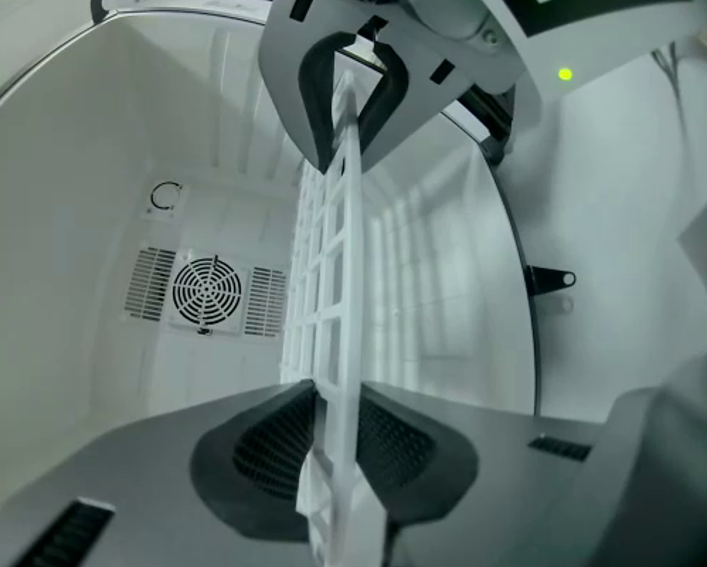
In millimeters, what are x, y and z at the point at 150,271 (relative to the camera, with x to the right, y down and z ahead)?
(-231, -11, 182)

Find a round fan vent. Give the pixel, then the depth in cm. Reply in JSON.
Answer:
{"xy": [210, 291], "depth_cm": 22.0}

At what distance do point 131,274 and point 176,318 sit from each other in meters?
0.08

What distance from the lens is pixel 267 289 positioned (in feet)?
0.86

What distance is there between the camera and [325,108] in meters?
0.09

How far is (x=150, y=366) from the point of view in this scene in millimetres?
165

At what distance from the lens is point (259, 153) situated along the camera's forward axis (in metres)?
0.22

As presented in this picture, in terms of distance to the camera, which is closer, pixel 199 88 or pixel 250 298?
pixel 199 88

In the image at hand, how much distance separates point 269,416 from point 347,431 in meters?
0.04

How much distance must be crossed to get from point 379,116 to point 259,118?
6.85 inches

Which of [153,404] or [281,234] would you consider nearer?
[153,404]

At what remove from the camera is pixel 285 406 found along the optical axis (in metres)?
0.07

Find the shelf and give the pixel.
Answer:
(327,294)

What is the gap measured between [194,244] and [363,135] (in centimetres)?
23.6

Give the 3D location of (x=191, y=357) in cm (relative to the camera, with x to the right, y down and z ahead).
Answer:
(-17.6, 8.6, 19.2)

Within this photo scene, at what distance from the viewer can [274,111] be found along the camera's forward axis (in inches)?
6.75

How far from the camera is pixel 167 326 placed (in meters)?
0.18

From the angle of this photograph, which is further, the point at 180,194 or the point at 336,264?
the point at 180,194

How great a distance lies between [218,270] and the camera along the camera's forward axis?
0.23 metres
